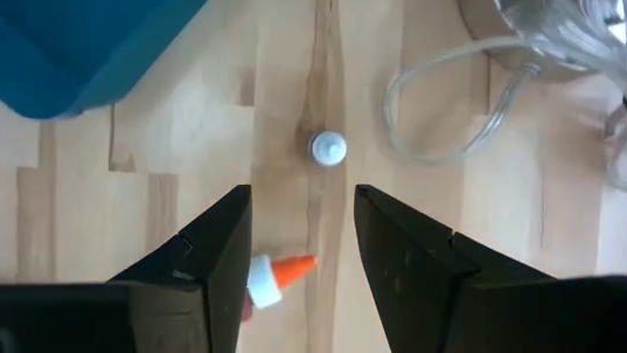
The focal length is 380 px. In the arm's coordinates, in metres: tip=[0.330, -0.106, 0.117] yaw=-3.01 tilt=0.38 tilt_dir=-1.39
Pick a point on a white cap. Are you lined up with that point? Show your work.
White cap: pixel (327, 144)
Where the gripper would land: (296, 175)
Offset right in the image ≈ 0.015 m
Offset up in the image ≈ 0.018 m
Image right, in the arm's axes = (cos(yaw), sin(yaw)) = (cos(-3.01), sin(-3.01)) = (-0.991, -0.131)
Image up, in the arm's axes = (-sin(yaw), cos(yaw)) = (0.131, -0.991)
Move = offset right × image right + offset up × image up = 0.015 × (-0.991, -0.131) + 0.018 × (0.131, -0.991) = (-0.013, -0.020) m
New position = tip + move = (0.330, -0.106) + (-0.013, -0.020) = (0.317, -0.126) m
Distance to move = √((-0.013)² + (-0.020)²) = 0.024 m
Lined up (within 0.02 m)? 0.024 ≥ 0.02, so no
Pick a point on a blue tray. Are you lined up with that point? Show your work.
Blue tray: pixel (57, 36)
Where the gripper would land: (296, 175)
Offset right in the image ≈ -0.144 m
Offset up in the image ≈ 0.084 m
Image right, in the arm's axes = (cos(yaw), sin(yaw)) = (cos(-3.01), sin(-3.01)) = (-0.991, -0.131)
Image up, in the arm's axes = (-sin(yaw), cos(yaw)) = (0.131, -0.991)
Move = offset right × image right + offset up × image up = -0.144 × (-0.991, -0.131) + 0.084 × (0.131, -0.991) = (0.154, -0.064) m
New position = tip + move = (0.330, -0.106) + (0.154, -0.064) = (0.484, -0.170) m
Distance to move = √(0.154² + (-0.064)²) = 0.167 m
Lined up (within 0.02 m)? 0.167 ≥ 0.02, so no
